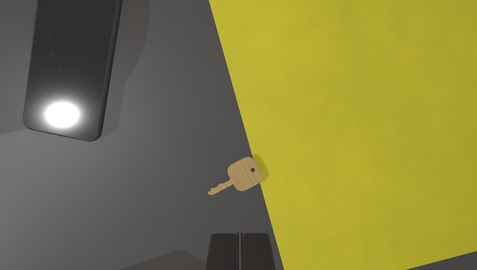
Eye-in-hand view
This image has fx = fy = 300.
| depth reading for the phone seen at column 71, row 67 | 26 centimeters |
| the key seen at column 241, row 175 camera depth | 28 centimeters |
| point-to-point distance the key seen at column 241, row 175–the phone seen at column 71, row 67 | 18 centimeters |
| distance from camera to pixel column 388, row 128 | 28 centimeters |
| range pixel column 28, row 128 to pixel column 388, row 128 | 32 centimeters |
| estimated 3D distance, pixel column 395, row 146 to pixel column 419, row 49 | 9 centimeters |
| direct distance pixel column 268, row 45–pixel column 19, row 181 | 26 centimeters |
